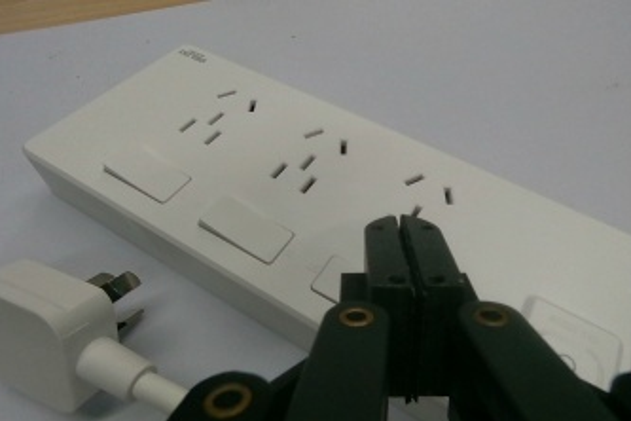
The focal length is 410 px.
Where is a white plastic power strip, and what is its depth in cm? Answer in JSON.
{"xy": [239, 177], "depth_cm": 14.7}
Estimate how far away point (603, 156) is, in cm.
20.1
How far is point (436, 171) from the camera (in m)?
0.155
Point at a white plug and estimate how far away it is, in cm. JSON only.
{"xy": [38, 315], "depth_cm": 9.8}
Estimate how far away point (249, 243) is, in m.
0.130
